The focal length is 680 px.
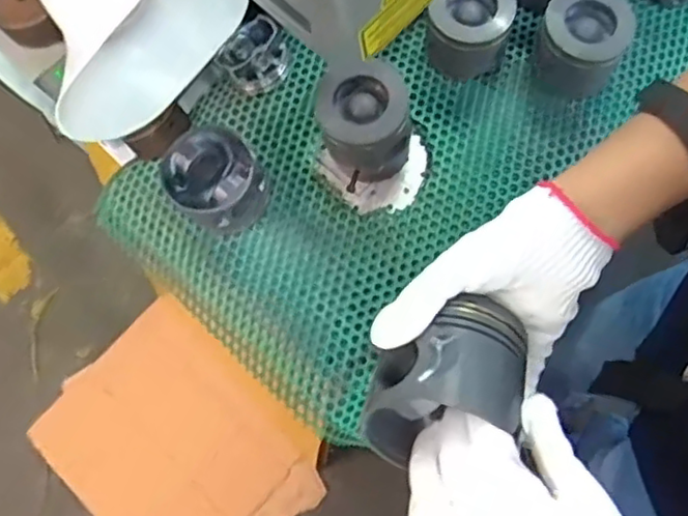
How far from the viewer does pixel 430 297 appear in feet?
1.281

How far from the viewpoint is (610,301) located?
2.476ft

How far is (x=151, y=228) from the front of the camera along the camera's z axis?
728 mm

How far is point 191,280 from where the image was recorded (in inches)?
28.20

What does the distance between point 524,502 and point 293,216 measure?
42.3 centimetres

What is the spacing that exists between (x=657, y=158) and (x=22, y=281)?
1517 millimetres

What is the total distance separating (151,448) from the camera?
4.796 feet

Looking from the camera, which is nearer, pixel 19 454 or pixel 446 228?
pixel 446 228

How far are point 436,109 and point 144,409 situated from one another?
1031mm

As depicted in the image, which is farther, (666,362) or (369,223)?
(369,223)

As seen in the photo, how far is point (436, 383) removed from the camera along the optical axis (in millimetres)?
362

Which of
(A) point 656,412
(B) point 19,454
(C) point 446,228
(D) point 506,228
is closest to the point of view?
(D) point 506,228

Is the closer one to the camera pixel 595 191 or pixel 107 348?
pixel 595 191

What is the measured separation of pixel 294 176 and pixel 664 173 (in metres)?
0.410

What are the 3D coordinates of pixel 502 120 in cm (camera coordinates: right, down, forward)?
(17.0, -14.8, 71.0)

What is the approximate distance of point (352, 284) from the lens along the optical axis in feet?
2.244

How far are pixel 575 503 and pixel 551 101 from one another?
0.476 meters

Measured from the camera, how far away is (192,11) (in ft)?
1.951

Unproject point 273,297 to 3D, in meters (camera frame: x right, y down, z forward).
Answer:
(-0.071, 0.040, 0.695)

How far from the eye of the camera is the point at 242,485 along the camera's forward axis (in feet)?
4.644

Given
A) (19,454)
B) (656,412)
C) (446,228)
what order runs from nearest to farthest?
(656,412), (446,228), (19,454)

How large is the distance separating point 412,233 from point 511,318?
0.305 metres

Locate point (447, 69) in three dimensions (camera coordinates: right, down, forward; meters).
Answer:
(0.114, -0.208, 0.733)
